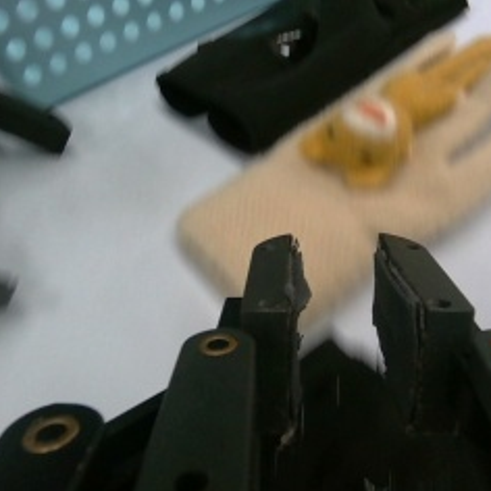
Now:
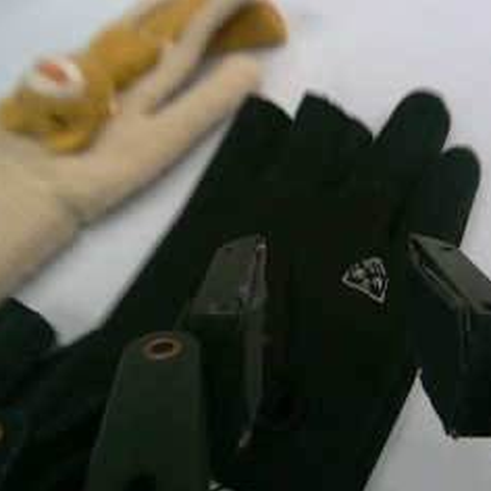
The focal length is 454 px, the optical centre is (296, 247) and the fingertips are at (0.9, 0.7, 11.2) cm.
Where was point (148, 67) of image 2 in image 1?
[441, 115]
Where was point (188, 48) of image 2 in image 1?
[486, 99]
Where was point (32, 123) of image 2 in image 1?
[335, 158]
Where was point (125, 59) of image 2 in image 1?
[423, 105]
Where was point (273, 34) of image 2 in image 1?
out of view
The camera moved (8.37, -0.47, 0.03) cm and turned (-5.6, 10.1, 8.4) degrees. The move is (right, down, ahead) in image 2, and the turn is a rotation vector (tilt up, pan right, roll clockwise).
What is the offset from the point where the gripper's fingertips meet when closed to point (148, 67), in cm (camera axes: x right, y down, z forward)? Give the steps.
Same point in image 1: (441, 115)
Lens distortion: small
Corrected for the turn = (441, 115) rotated by (5.6, -10.1, -8.4) degrees = (337, 57)
Disparity in x = 337 - 148 = 189 px
Pixels from centre = 337 - 296 = 41 px
Depth = (focal length * move right - pixels from centre * move ahead) / disparity = (454 * 8.37 - 41 * 0.03) / 189 = (3799.98 - 1.23) / 189 = 3798.75 / 189 = 20.1 cm
Right of the camera = (x - centre x) * depth / focal length = (148 - 296) * 20.1 / 454 = -6.6 cm
Down from the camera = (y - centre y) * depth / focal length = (67 - 247) * 20.1 / 454 = -8.0 cm
Offset = (right, down, depth) - fingertips = (-6.6, -8.0, 20.1) - (0.9, 0.7, 11.2) = (-7.5, -8.7, 8.9) cm
Would closing now pinch that exact spot? no
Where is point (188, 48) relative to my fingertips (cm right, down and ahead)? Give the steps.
Same point in image 1: (486, 99)
Lens distortion: small
Corrected for the turn = (486, 99) rotated by (5.6, -10.1, -8.4) degrees = (377, 37)
Disparity in x = 377 - 188 = 189 px
Pixels from centre = 377 - 296 = 81 px
Depth = (focal length * move right - pixels from centre * move ahead) / disparity = (454 * 8.37 - 81 * 0.03) / 189 = (3799.98 - 2.43) / 189 = 3797.55 / 189 = 20.1 cm
Right of the camera = (x - centre x) * depth / focal length = (188 - 296) * 20.1 / 454 = -4.8 cm
Down from the camera = (y - centre y) * depth / focal length = (48 - 247) * 20.1 / 454 = -8.8 cm
Offset = (right, down, depth) - fingertips = (-4.8, -8.8, 20.1) - (0.9, 0.7, 11.2) = (-5.7, -9.5, 8.9) cm
Would closing now pinch that exact spot? no
